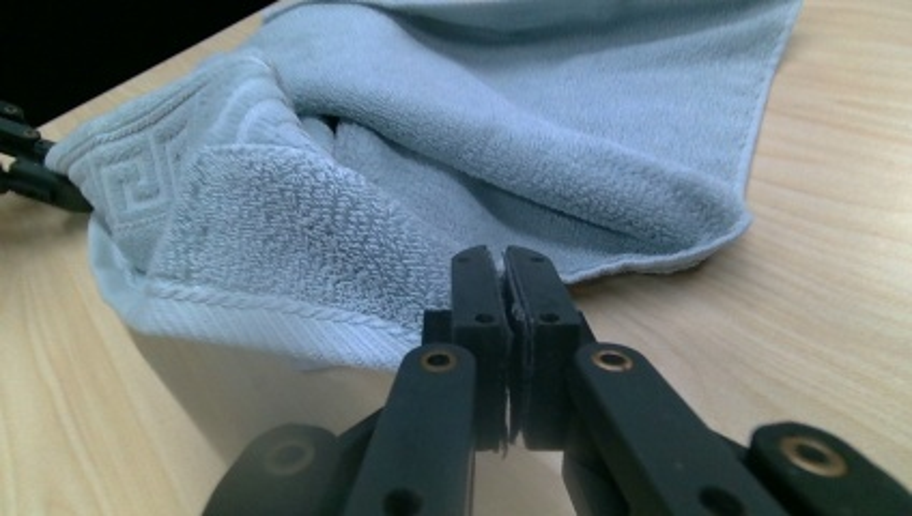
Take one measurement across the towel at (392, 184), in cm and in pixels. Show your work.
Actual size ~ 32.4 cm
Opposite edges: (78, 184), (745, 184)
Size in pixels = 745 - 78 = 667 px
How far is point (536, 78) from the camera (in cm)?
27.7
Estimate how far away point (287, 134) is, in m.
0.160
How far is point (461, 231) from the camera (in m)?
0.205
